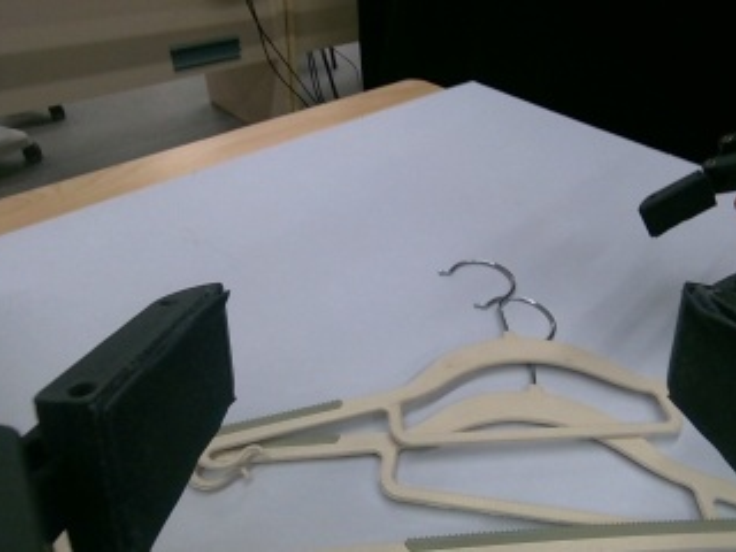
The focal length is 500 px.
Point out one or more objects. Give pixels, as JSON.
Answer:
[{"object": "hangers", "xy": [532, 403]}]

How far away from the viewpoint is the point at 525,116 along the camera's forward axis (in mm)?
574

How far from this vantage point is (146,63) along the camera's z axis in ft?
4.541

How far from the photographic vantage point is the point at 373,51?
1494mm

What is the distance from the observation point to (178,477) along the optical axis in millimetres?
78

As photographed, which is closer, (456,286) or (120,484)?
(120,484)

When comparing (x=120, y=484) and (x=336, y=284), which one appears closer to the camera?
(x=120, y=484)

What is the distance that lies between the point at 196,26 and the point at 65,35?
333 mm

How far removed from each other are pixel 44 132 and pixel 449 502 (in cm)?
211.8

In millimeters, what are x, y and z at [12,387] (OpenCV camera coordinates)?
(-187, 59, 274)

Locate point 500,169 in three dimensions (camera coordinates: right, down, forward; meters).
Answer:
(0.128, -0.103, 0.474)

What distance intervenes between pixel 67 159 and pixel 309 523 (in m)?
1.840

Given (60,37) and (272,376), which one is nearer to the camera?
(272,376)

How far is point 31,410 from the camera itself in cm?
26.3

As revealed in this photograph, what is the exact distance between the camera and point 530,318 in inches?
12.58

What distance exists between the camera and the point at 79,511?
6.4 cm

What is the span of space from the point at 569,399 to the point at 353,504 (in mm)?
130

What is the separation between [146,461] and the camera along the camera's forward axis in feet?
0.227
